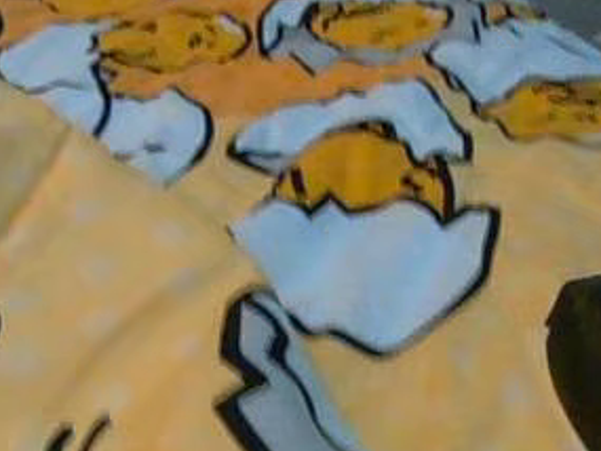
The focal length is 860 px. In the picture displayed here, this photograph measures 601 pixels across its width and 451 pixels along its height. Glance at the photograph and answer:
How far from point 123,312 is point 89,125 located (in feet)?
0.811

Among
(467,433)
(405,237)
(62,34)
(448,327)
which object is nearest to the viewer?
(467,433)

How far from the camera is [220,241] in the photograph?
0.979 feet

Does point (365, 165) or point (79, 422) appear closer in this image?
point (79, 422)

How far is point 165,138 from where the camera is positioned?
0.470 metres

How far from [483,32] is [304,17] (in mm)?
135

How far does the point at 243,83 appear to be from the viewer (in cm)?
54.7

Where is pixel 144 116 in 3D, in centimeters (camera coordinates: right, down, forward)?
(-9.2, -6.3, 49.5)

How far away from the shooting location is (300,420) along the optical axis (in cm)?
22.4

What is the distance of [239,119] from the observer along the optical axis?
0.495 meters

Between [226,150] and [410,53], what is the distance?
19.6cm

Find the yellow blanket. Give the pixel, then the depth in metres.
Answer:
[233,361], 0.242 metres

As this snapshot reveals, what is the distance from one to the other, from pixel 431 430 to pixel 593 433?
18.4 centimetres

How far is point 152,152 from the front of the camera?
0.450m

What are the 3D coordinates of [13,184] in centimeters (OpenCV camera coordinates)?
(-10.2, -1.5, 29.7)

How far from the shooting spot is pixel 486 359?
1.018 ft

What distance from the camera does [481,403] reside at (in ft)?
0.956

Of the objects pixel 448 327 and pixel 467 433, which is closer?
pixel 467 433
